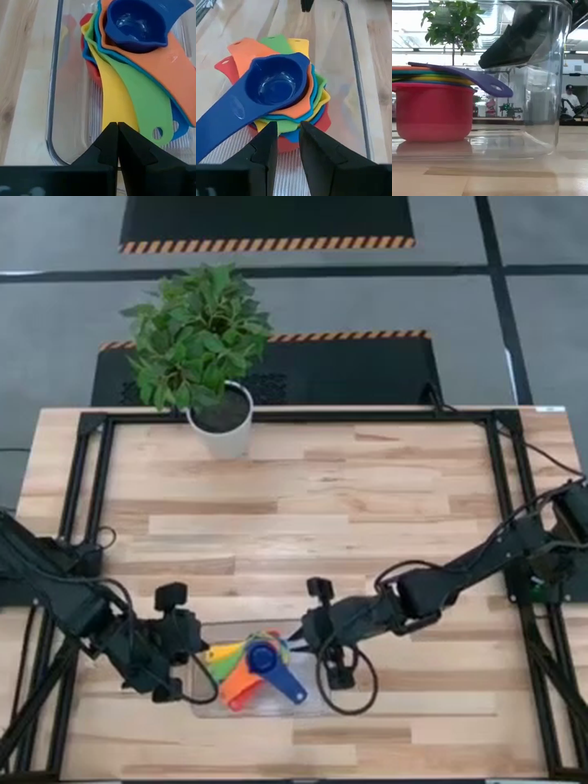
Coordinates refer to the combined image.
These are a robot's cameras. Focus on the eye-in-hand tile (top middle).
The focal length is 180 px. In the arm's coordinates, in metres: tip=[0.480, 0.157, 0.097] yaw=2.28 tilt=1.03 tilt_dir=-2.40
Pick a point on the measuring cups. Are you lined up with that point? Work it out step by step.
Measuring cups: pixel (275, 95)
Going straight down, the gripper lands at: (287, 174)
Offset right in the image ~ -0.009 m
Offset up in the image ~ 0.048 m
Image right, in the arm's axes = (cos(yaw), sin(yaw)) = (cos(2.28), sin(2.28)) = (-0.651, 0.759)
Image up, in the arm's axes = (-sin(yaw), cos(yaw)) = (-0.759, -0.651)
Move = offset right * image right + offset up * image up = -0.009 * (-0.651, 0.759) + 0.048 * (-0.759, -0.651) = (-0.031, -0.038) m
Goal = tip + move = (0.480, 0.157) + (-0.031, -0.038) = (0.449, 0.119) m
Length of the move = sqrt((-0.031)**2 + (-0.038)**2) = 0.049 m
Lined up (within 0.02 m)? 0.049 >= 0.02, so no
